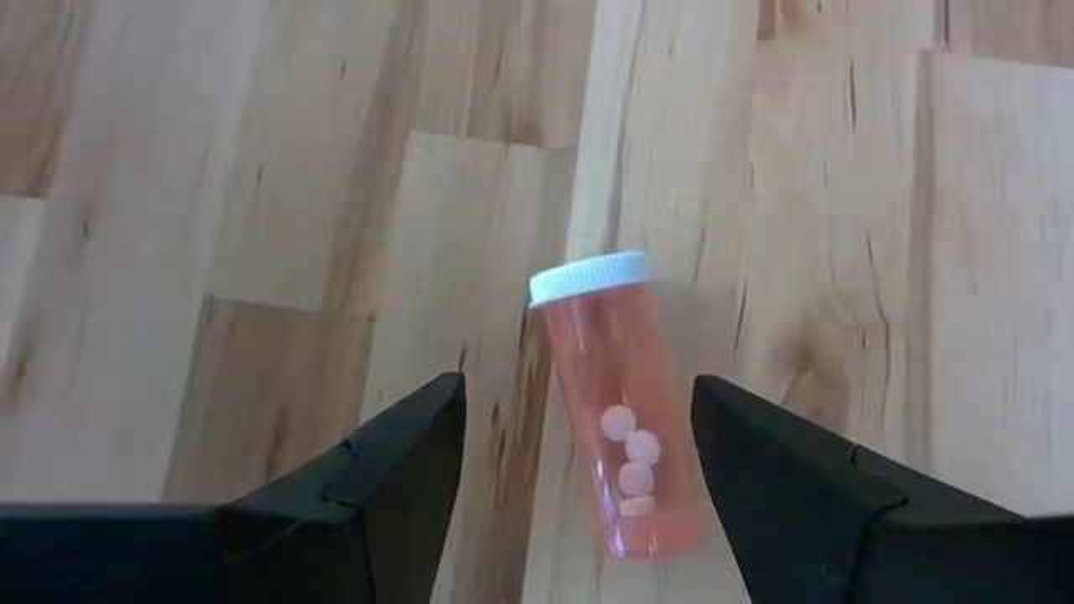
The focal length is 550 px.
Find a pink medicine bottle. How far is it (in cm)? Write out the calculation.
Location: (591, 292)
Opposite edges: (583, 261), (657, 556)
Size in the image = sqrt((657 - 583)^2 + (556 - 261)^2) = 304 px
Actual size ≈ 7.1 cm
Depth = focal length * actual size / size in the image = 550 * 7.1 / 304 = 12.8 cm
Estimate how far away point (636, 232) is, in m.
0.137
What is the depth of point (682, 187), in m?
0.139
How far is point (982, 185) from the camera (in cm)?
14.0
